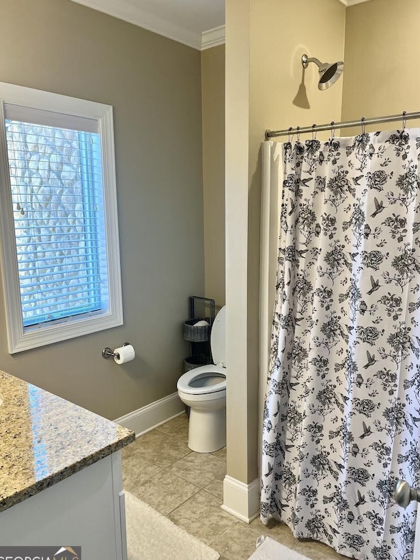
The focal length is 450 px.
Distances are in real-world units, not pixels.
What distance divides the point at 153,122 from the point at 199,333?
4.82 feet

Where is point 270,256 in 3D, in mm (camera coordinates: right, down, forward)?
(285, -110, 2107)

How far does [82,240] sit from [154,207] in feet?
1.92

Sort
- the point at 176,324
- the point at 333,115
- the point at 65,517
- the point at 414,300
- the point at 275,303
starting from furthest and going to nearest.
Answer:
1. the point at 176,324
2. the point at 333,115
3. the point at 275,303
4. the point at 414,300
5. the point at 65,517

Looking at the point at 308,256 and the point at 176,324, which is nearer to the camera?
the point at 308,256

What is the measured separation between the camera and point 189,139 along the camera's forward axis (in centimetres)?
322

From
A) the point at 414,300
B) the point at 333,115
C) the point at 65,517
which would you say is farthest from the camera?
the point at 333,115

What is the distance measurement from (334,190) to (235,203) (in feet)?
1.47

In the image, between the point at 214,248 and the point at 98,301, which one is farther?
the point at 214,248

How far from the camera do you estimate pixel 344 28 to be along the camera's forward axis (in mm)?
2587

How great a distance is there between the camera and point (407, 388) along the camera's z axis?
176 cm

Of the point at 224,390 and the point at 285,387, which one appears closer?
the point at 285,387

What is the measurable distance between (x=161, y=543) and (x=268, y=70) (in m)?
2.25

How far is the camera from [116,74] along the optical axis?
2714mm

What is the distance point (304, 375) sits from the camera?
2.06 metres

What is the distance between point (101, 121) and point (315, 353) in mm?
1802

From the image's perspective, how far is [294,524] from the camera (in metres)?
2.10

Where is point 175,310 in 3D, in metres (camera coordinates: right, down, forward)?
(-0.25, 0.22, 3.28)

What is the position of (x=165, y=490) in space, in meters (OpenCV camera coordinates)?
(-0.25, 1.18, 2.52)

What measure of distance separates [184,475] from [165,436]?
1.60 feet

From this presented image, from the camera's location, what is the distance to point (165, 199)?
122 inches

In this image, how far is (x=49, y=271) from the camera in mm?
2520

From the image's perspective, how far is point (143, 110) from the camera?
2.89 meters
